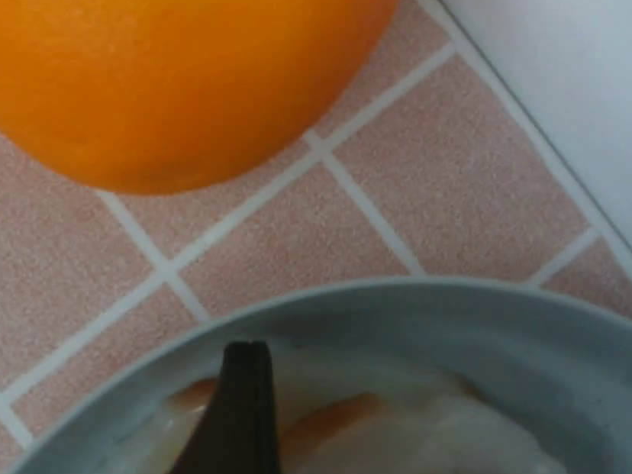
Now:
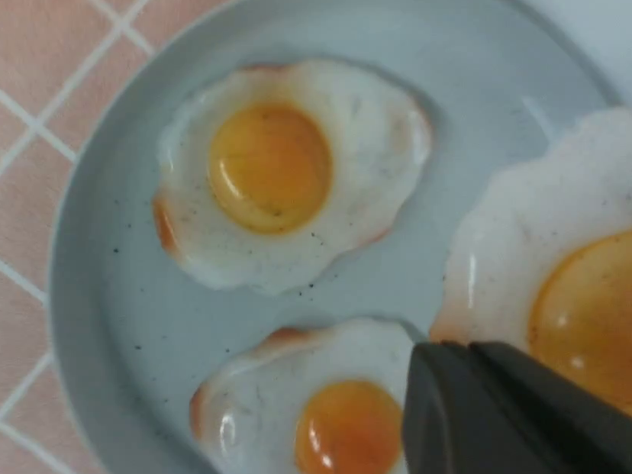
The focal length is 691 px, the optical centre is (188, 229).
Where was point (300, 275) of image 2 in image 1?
out of view
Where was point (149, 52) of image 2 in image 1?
[201, 317]
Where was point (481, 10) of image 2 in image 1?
out of view
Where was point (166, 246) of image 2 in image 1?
out of view
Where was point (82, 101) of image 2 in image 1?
[81, 379]
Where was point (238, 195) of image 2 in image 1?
out of view
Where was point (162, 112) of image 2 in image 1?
hidden
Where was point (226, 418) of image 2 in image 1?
out of view
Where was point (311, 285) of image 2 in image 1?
out of view
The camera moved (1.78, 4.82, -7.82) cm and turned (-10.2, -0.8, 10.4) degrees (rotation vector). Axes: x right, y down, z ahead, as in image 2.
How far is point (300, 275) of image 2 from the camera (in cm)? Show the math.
In image 1: out of view, so can't triangulate
Depth ≈ 22.9 cm
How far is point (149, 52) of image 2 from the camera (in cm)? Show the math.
In image 1: (201, 317)
Lens distortion: small
Without the rotation = (201, 317) rotated by (10.2, 0.8, -10.4) degrees = (215, 190)
Shift in y = 190 - 52 = 138 px
Pixels from centre = 190 - 229 = -39 px
Depth = (focal length × move down - pixels from centre × move ahead) / shift = (691 × 4.82 - (-39) × (-7.82)) / 138 = (3330.62 - 304.98) / 138 = 3025.64 / 138 = 21.9 cm
